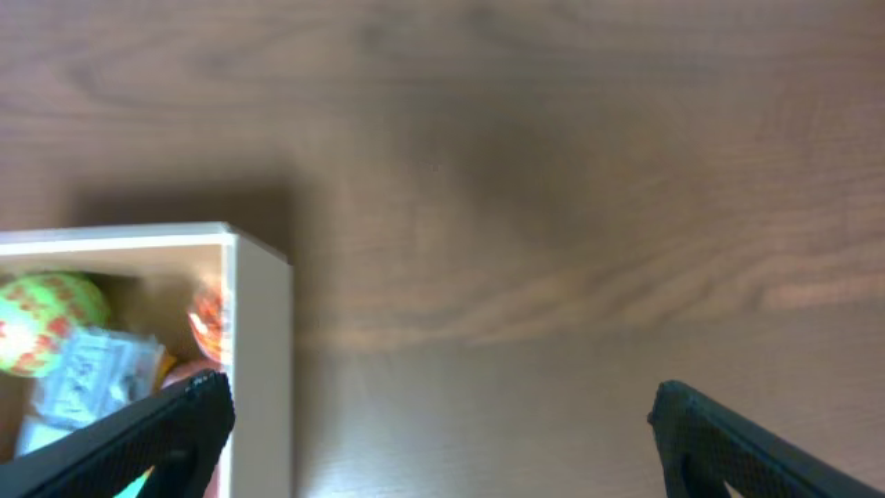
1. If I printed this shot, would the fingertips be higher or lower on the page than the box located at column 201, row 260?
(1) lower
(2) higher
1
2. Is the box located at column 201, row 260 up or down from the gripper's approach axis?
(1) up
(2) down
2
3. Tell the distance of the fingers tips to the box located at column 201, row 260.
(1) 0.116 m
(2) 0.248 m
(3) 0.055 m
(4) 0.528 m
2
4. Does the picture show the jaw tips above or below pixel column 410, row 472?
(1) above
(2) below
1
